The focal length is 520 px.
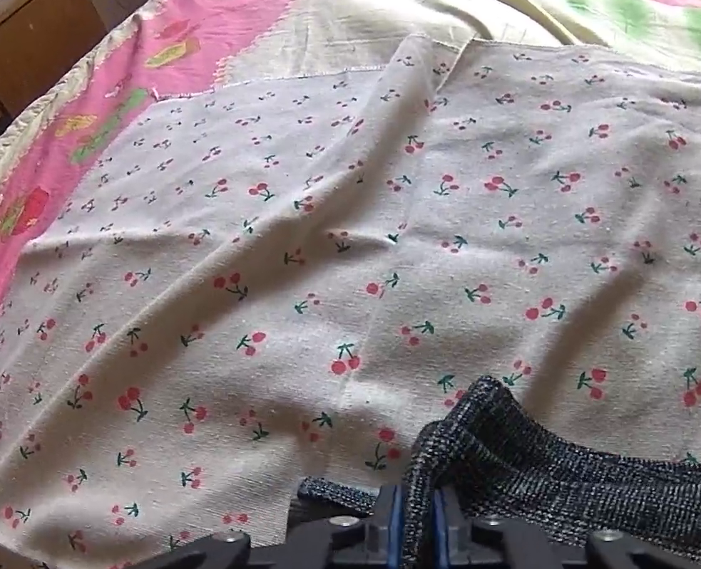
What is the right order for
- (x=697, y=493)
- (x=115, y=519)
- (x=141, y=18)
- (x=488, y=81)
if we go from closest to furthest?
(x=697, y=493) → (x=115, y=519) → (x=488, y=81) → (x=141, y=18)

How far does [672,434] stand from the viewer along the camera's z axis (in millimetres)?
175

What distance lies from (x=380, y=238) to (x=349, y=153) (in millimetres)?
56

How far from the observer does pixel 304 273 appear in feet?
0.868

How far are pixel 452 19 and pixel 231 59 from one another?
0.723 feet

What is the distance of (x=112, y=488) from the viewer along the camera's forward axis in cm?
21.2

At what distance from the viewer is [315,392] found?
217mm

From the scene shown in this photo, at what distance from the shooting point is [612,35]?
353 mm

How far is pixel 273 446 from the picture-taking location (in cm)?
21.1

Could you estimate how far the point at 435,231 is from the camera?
260 millimetres

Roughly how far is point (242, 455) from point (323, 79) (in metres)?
0.295

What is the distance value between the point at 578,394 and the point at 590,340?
25 millimetres

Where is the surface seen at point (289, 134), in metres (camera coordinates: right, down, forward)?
(-0.042, -0.102, 0.348)

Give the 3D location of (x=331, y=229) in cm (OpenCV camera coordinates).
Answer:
(-1.0, -2.8, 27.2)

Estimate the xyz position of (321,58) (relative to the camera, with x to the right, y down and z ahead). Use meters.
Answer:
(-0.028, -0.191, 0.418)

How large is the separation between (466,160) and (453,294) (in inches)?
3.76

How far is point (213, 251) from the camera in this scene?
10.39 inches

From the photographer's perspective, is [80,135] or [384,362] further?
[80,135]

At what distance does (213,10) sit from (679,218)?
0.633m

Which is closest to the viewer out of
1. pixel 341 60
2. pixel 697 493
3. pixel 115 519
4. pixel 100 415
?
pixel 697 493

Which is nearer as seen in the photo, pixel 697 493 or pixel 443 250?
pixel 697 493

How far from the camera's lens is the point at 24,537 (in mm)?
202

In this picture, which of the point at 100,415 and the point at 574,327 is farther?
the point at 100,415
